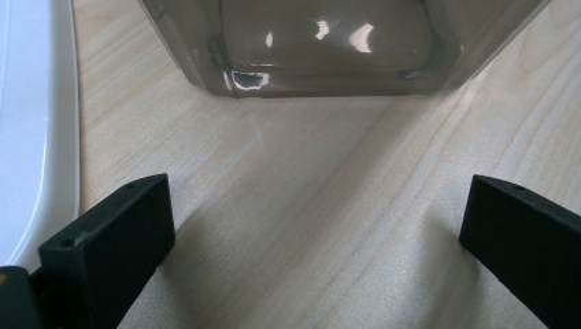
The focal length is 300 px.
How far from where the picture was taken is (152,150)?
0.368 feet

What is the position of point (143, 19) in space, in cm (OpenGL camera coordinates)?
(-7.2, 7.1, -14.6)

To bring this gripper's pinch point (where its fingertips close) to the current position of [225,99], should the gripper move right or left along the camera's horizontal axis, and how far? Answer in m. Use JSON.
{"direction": "left", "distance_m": 0.037}

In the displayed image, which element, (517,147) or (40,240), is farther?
(517,147)

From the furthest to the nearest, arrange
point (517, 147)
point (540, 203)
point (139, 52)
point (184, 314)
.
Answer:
point (139, 52)
point (517, 147)
point (184, 314)
point (540, 203)

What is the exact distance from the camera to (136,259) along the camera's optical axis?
0.224 feet

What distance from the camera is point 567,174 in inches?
4.25

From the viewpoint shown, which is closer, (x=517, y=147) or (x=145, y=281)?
(x=145, y=281)

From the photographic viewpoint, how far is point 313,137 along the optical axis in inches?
4.52

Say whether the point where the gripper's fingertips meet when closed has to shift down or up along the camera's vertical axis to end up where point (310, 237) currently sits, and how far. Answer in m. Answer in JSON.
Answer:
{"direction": "down", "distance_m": 0.018}

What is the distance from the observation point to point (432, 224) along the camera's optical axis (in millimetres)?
99

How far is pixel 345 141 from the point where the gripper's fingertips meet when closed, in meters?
0.019

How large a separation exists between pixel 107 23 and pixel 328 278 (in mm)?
154

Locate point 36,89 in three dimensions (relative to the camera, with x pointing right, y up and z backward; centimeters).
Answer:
(-9.3, 2.7, -10.8)

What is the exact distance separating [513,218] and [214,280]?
0.268ft

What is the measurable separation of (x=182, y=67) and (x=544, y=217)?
0.420ft

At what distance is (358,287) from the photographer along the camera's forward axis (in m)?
0.091

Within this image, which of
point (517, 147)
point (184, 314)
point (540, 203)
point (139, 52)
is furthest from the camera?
point (139, 52)

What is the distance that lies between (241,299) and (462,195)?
82 mm

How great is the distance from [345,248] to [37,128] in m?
0.112

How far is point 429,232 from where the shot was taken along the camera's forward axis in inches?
3.87

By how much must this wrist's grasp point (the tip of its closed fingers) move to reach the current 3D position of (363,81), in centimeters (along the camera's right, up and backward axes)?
(2.1, 4.2, -1.4)

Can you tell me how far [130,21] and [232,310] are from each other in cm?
14.1

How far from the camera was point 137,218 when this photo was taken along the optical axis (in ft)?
0.226

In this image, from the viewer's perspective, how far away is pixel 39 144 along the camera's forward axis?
0.097 metres

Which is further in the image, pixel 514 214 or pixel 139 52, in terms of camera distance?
pixel 139 52

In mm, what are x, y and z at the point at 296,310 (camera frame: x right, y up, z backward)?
(2, -43, -88)
